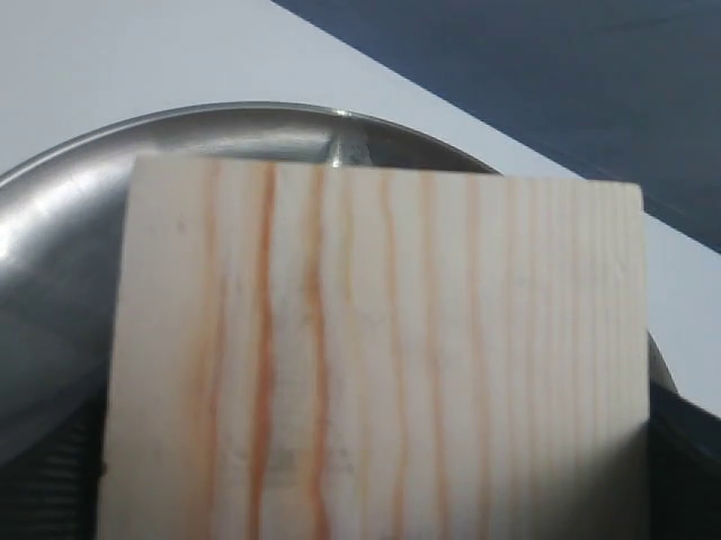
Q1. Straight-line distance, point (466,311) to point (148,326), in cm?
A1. 4.1

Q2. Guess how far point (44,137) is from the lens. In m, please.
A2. 0.223

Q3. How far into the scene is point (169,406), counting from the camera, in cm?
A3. 6.9

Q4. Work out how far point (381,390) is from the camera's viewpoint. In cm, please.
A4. 7.1

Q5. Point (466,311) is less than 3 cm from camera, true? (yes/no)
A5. no

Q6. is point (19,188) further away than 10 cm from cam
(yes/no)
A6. yes

